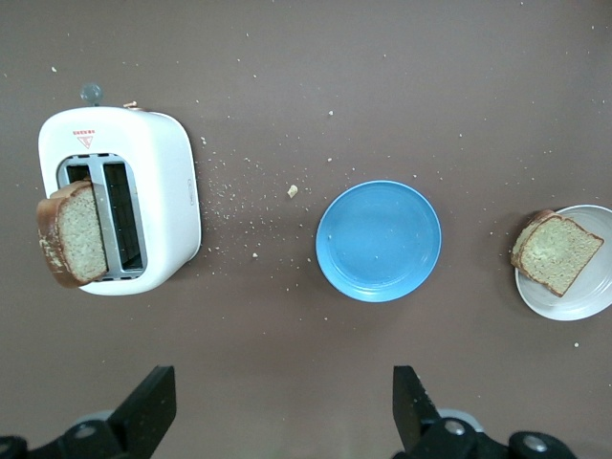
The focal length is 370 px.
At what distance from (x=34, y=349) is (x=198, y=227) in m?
0.379

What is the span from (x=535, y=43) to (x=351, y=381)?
616 millimetres

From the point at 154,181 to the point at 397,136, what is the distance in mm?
356

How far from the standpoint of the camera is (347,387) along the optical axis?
0.667 meters

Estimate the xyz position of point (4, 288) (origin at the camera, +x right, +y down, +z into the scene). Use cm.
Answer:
(-50.9, 9.1, 61.3)

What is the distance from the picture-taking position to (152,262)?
43.7cm

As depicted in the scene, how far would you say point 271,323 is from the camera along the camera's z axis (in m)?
0.636

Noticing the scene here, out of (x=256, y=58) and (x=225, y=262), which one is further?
(x=225, y=262)

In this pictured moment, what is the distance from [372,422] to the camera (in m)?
0.685

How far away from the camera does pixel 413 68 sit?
0.546 m

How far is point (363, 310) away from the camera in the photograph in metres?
0.634

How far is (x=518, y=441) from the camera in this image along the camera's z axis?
9.6cm

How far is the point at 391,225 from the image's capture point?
23.33 inches

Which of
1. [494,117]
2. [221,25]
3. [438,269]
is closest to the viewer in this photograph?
[221,25]

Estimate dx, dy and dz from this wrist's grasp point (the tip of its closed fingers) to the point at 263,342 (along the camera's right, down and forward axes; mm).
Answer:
(-69, 127, 480)

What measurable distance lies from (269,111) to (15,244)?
0.464 meters

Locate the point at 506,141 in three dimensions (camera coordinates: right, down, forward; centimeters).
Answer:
(30.7, -14.5, 57.2)

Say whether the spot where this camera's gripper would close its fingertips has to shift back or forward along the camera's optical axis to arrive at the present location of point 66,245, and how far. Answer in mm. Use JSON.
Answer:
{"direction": "forward", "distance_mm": 206}

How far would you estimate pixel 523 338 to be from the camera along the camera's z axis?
2.135 ft

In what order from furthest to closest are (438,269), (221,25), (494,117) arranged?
1. (438,269)
2. (494,117)
3. (221,25)

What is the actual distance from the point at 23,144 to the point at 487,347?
83.0cm

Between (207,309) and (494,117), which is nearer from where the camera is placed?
(494,117)

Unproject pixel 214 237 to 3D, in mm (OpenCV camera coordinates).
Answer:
(-153, 6, 600)

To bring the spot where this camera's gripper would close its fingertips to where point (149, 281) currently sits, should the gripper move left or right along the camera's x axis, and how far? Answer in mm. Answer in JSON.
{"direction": "left", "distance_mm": 182}

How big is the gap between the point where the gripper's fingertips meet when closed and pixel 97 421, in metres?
0.077

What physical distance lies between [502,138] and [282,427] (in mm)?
629

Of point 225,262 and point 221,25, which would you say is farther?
point 225,262
